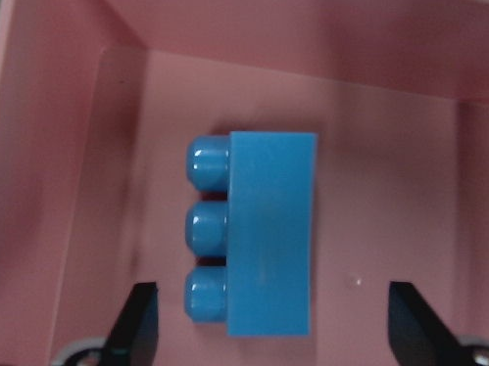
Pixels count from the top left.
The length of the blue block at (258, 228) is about 0.094 m.
